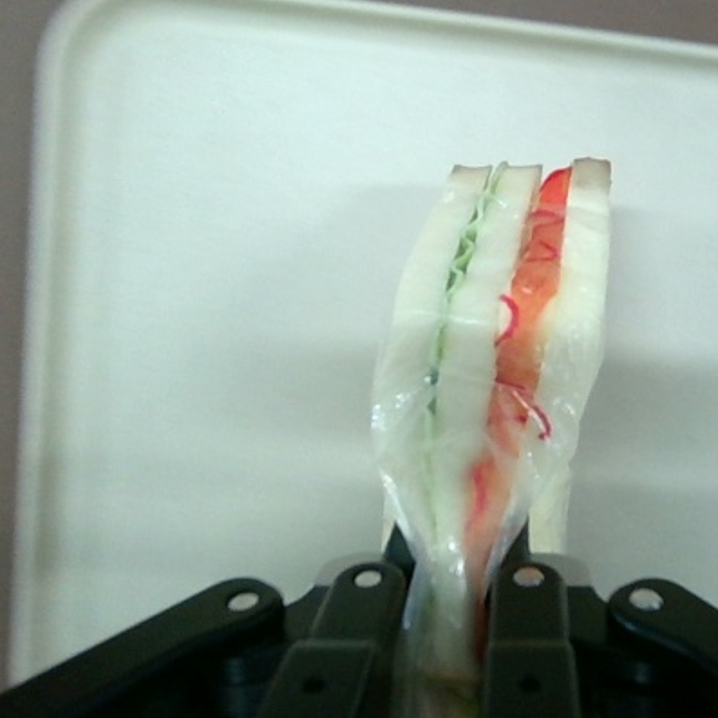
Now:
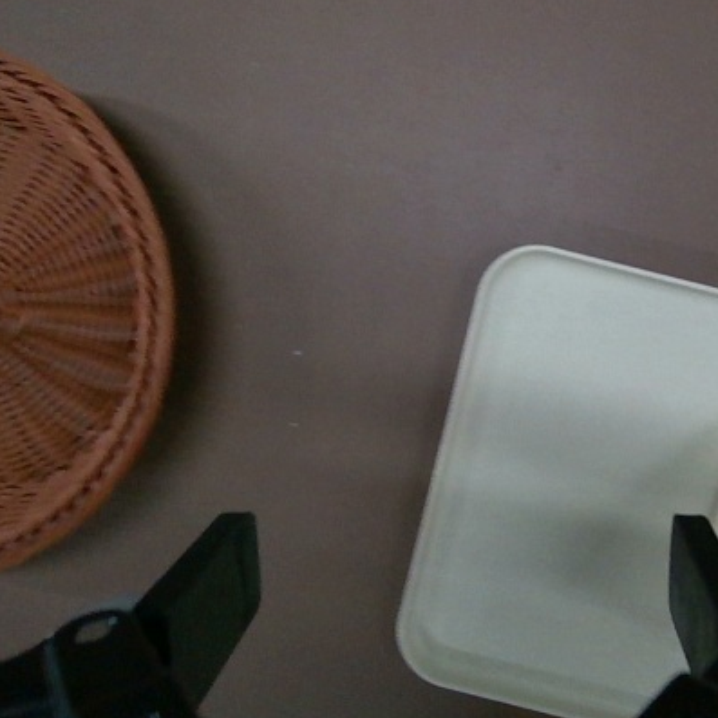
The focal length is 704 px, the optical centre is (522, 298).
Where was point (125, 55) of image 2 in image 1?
out of view
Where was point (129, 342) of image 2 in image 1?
out of view
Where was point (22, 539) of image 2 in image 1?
out of view
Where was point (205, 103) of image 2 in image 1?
out of view
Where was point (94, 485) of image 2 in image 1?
out of view
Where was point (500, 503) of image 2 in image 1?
[159, 437]
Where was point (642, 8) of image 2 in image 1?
out of view
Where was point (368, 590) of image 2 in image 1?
out of view
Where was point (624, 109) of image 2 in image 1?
out of view
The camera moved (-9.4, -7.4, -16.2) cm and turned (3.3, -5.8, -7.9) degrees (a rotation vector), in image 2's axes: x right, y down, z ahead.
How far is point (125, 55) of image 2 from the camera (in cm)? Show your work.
In image 1: out of view, so can't triangulate
Depth by eye ≈ 41.2 cm
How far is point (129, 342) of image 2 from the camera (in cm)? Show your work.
In image 1: out of view, so can't triangulate
Depth by eye ≈ 40.2 cm
